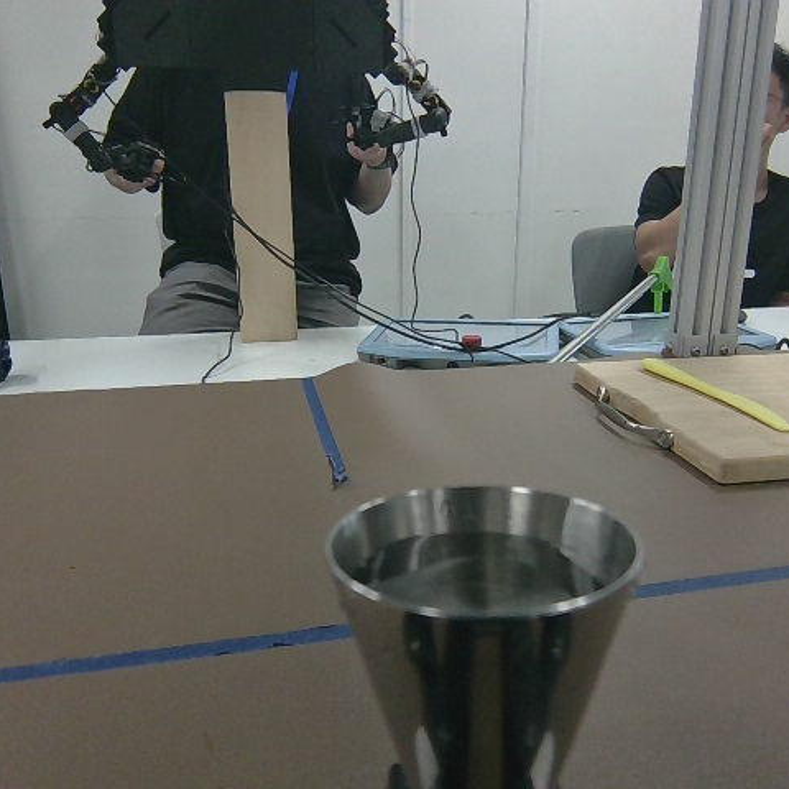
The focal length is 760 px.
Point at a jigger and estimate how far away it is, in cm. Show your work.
Pixel: (485, 595)
Edges: (355, 637), (610, 637)
Apparent span = 610 − 355 = 255 px
Physical span ≈ 3.4 cm
Depth = focal length × physical span ÷ apparent span = 760 × 3.4 ÷ 255 = 10.1 cm
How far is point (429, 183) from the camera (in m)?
2.563
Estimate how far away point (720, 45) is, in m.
0.645
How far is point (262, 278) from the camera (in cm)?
125.2
